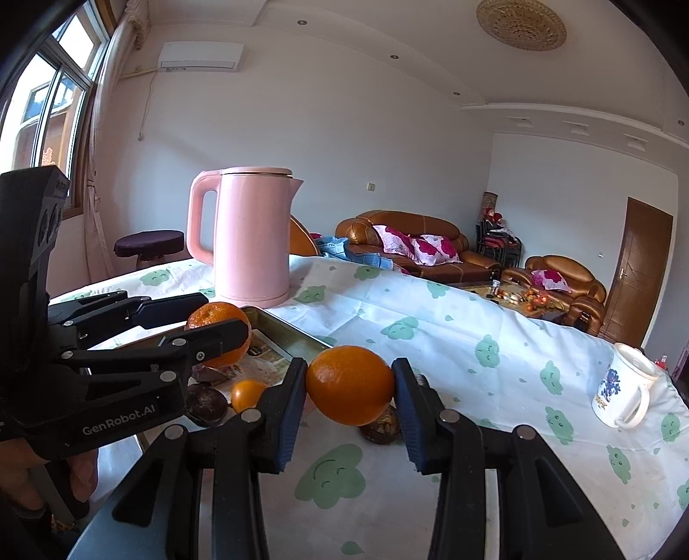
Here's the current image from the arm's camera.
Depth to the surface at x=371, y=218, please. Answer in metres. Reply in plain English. From where the picture was taken, the surface at x=371, y=218 is about 2.780m away.
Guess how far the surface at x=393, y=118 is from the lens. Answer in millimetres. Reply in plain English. The surface at x=393, y=118 has a depth from the camera of 2663mm.
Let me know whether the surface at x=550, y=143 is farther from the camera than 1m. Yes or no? Yes
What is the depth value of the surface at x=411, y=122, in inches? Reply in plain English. The distance from the camera to the surface at x=411, y=122 is 110.4in.
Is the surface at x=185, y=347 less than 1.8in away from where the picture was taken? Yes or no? No
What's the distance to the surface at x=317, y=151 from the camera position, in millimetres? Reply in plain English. The surface at x=317, y=151 sits 2407mm from the camera.
